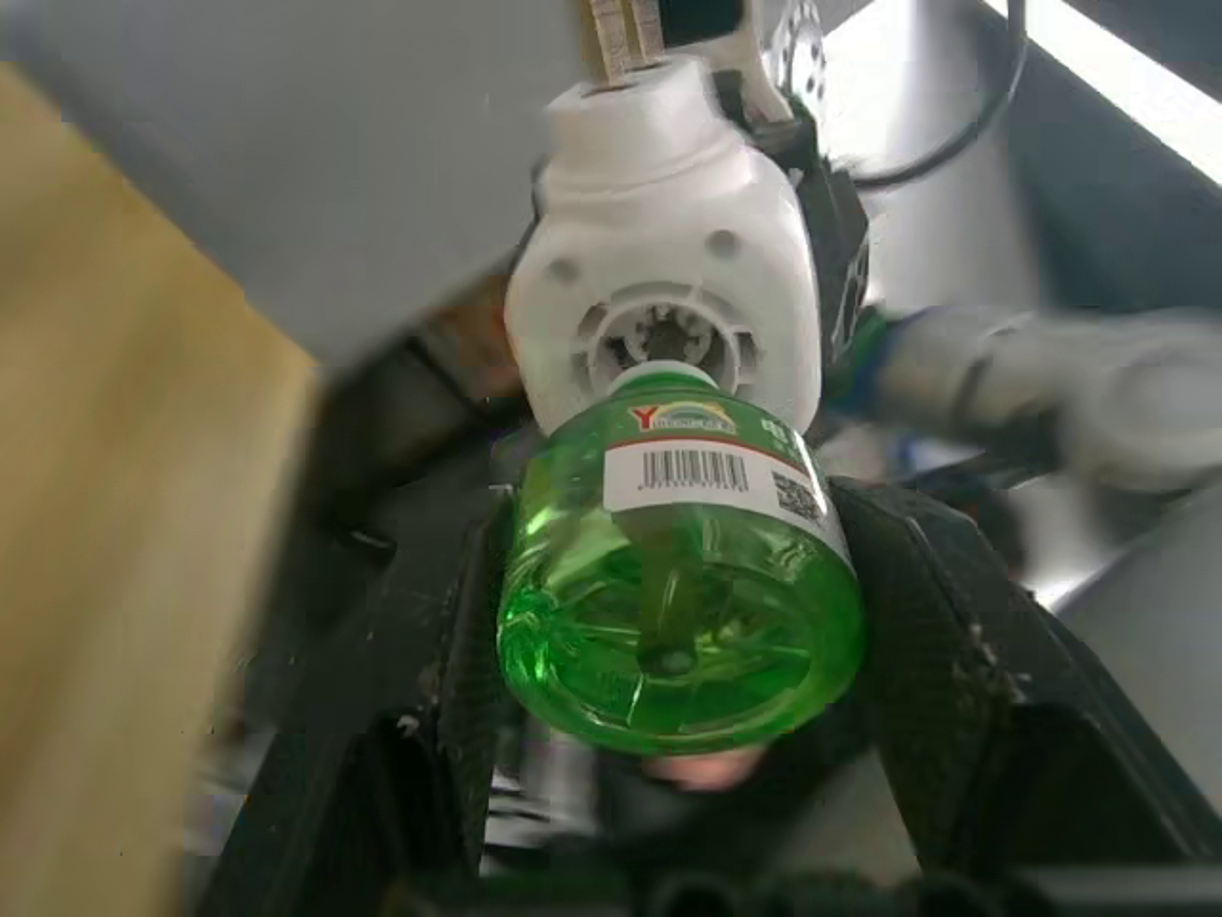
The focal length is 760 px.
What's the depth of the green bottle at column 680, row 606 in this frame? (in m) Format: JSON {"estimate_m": 0.080}
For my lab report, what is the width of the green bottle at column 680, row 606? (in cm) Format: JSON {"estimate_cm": 3.7}
